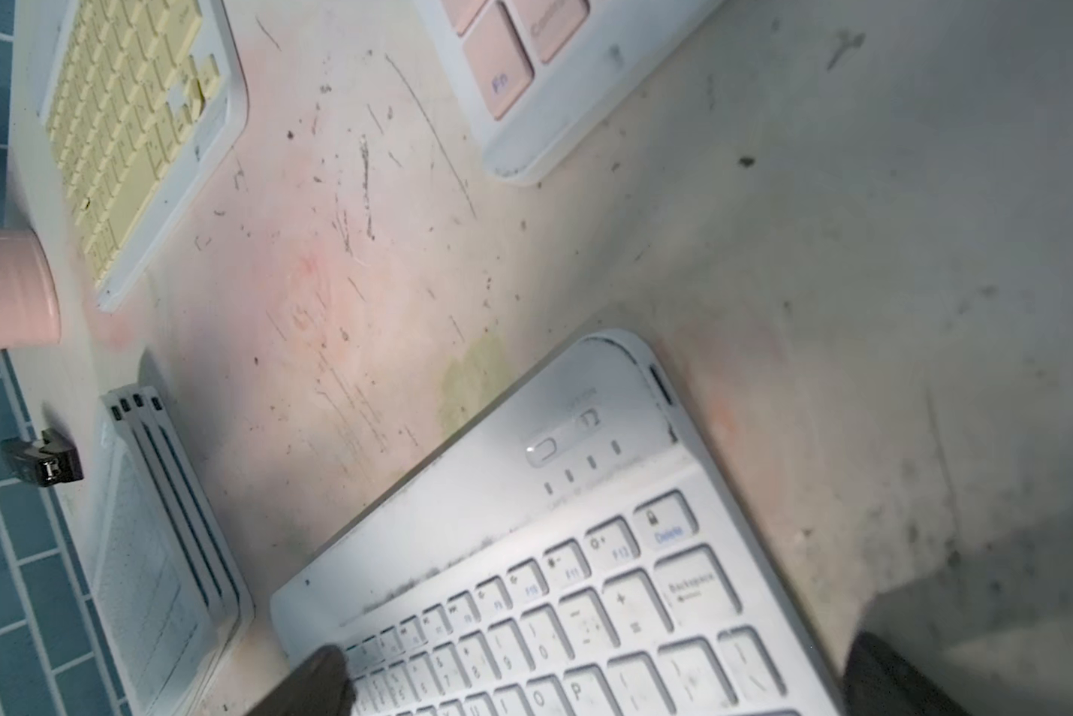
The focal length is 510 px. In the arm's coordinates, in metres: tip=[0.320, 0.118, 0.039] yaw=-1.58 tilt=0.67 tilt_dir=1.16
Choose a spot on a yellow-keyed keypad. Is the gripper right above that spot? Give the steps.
Yellow-keyed keypad: pixel (135, 88)
Going straight down, the gripper lands at: (655, 588)
Offset right in the picture: about -0.273 m
Offset up in the picture: about 0.137 m
Picture right, in the arm's axes = (cos(yaw), sin(yaw)) = (cos(-1.58), sin(-1.58)) = (-0.009, -1.000)
Picture up, in the arm's axes = (-sin(yaw), cos(yaw)) = (1.000, -0.009)
Move = offset right * picture right + offset up * picture up = -0.273 * (-0.009, -1.000) + 0.137 * (1.000, -0.009) = (0.139, 0.272) m
Target = tip + move = (0.320, 0.118) + (0.139, 0.272) = (0.459, 0.390) m
Length of the move = sqrt(0.139^2 + 0.272^2) = 0.305 m
Lined up (within 0.02 m)? 0.305 >= 0.02, so no
